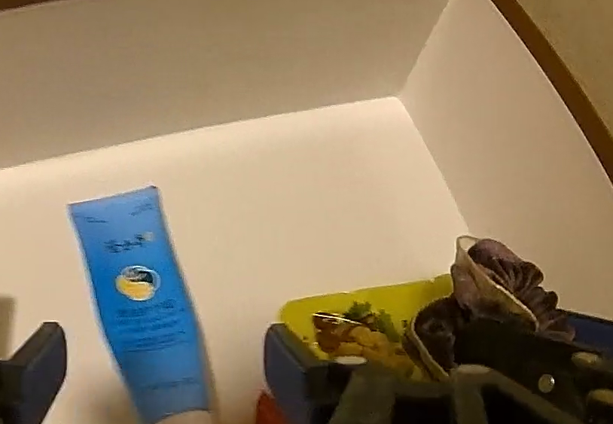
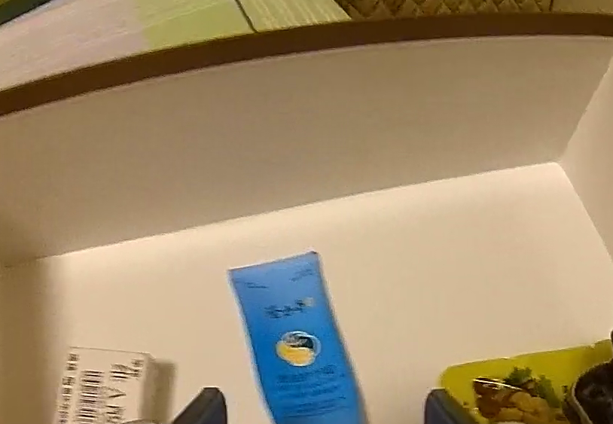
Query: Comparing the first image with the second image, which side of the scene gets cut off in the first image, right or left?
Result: left
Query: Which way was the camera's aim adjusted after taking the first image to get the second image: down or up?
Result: up
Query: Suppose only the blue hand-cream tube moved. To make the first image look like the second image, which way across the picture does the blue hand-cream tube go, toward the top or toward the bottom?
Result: toward the bottom
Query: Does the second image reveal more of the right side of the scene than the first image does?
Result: no
